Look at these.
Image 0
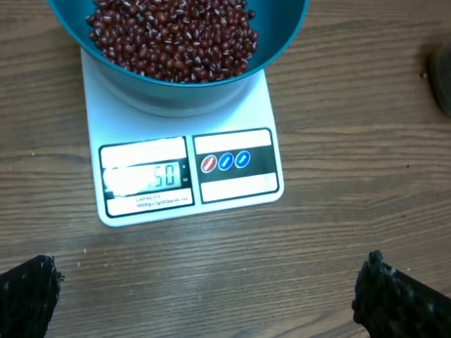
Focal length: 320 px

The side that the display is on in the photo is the left.
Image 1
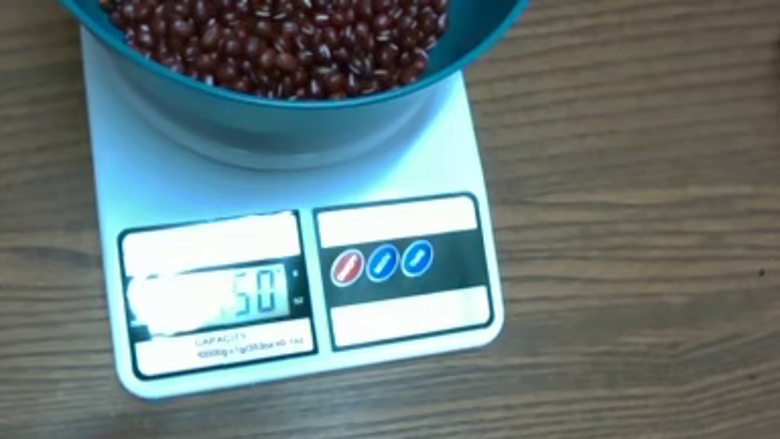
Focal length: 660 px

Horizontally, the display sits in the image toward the left.
